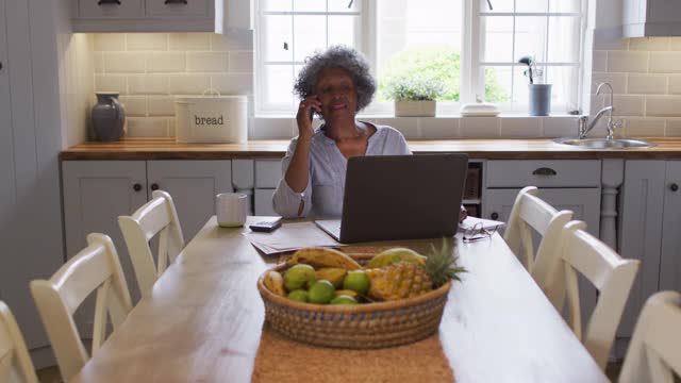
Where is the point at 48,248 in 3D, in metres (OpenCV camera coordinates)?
(-1.30, 0.25, 3.83)

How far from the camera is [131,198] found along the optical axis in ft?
12.8

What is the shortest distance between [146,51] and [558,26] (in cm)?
220

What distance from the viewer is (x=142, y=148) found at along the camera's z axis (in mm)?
3973

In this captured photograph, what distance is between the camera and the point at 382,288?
1506 mm

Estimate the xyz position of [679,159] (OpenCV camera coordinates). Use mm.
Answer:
(1525, -146, 3877)

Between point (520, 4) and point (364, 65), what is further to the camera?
point (520, 4)

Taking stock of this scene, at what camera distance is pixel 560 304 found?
7.13 feet

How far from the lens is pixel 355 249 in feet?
7.33

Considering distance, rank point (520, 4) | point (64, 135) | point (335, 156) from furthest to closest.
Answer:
point (520, 4), point (64, 135), point (335, 156)

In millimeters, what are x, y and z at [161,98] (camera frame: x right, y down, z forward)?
(-934, -485, 4488)

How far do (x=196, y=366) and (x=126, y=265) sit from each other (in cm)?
266

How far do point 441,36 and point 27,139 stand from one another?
7.29ft

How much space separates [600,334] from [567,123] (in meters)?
3.00

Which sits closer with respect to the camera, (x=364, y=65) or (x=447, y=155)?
(x=447, y=155)

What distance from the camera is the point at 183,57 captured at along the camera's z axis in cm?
445

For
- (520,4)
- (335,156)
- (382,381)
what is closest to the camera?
(382,381)

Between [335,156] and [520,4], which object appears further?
[520,4]

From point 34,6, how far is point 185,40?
0.90 meters

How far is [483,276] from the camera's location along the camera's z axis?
200cm

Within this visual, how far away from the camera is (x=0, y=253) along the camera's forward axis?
145 inches

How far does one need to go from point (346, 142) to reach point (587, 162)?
1309mm

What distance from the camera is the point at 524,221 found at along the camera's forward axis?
263cm
